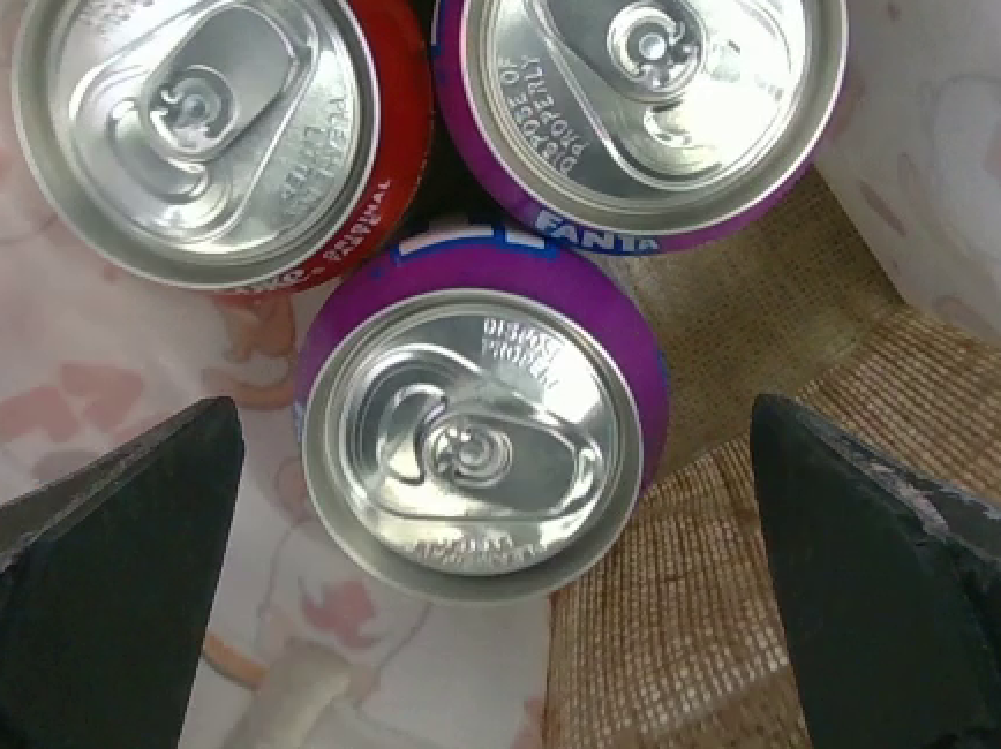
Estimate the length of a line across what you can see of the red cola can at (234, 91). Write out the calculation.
Real size ≈ 6.1 cm
Opposite edges: (14, 91), (430, 91)
Size in pixels = 430 − 14 = 416 px
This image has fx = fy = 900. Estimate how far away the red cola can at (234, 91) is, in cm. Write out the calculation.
Depth = focal length × real size ÷ size in pixels = 900 × 6.1 ÷ 416 = 13.2 cm
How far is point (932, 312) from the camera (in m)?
0.208
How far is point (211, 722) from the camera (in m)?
0.136
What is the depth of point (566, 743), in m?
0.154
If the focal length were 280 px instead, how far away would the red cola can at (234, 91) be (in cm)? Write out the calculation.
Depth = focal length × real size ÷ size in pixels = 280 × 6.1 ÷ 416 = 4.1 cm
